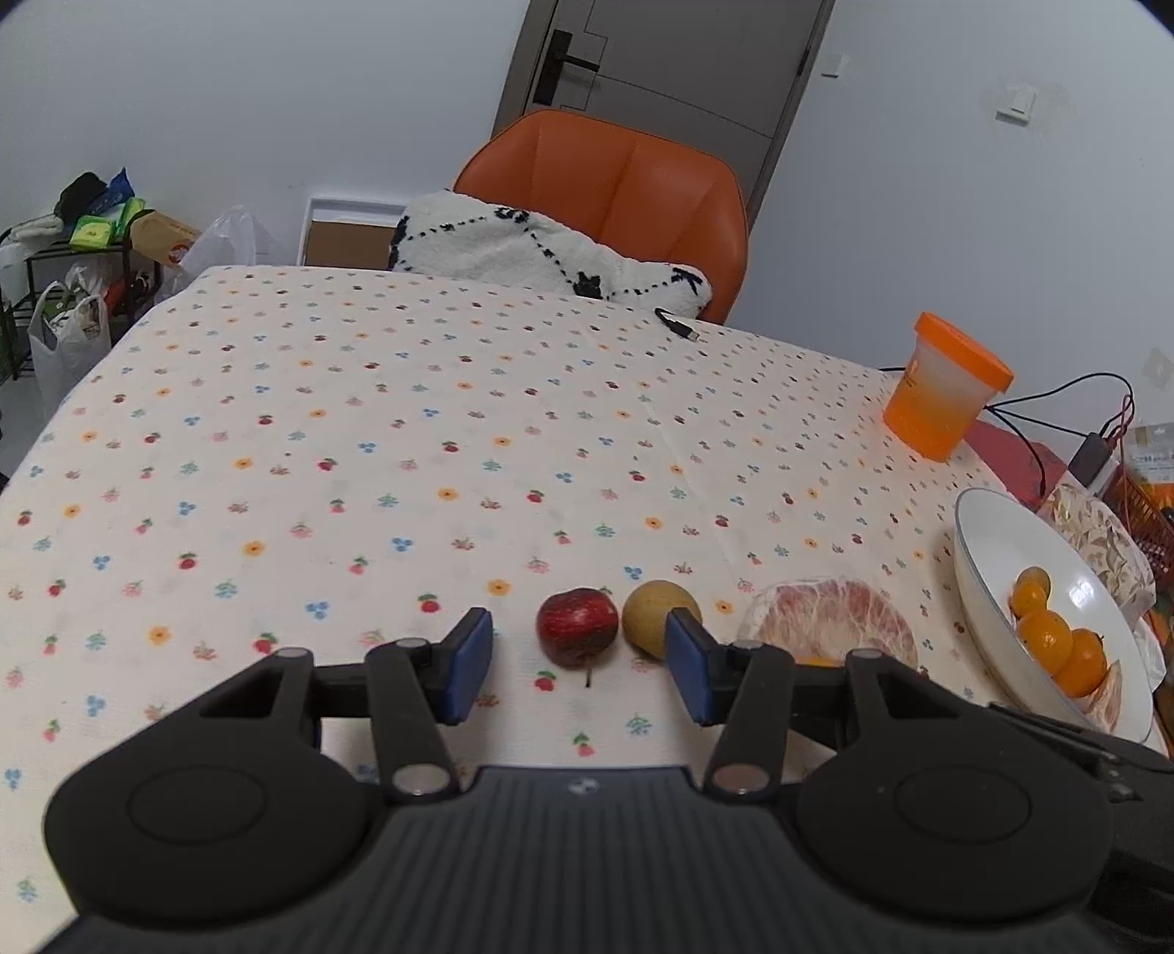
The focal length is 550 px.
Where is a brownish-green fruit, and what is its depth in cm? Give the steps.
Position in the image: (646, 610)
Edge pixels: (630, 642), (683, 589)
Size in the image = √((683 − 630)² + (642 − 589)²) = 75 px
True size ≈ 2.5 cm
Distance = focal length × true size / size in the image = 550 × 2.5 / 75 = 18.3 cm
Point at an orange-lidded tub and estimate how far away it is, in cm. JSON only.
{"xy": [952, 376], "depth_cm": 35.7}
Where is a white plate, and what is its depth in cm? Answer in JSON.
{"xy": [1000, 538], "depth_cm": 28.8}
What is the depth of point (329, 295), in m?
0.324
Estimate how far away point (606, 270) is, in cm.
73.9
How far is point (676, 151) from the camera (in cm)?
76.6
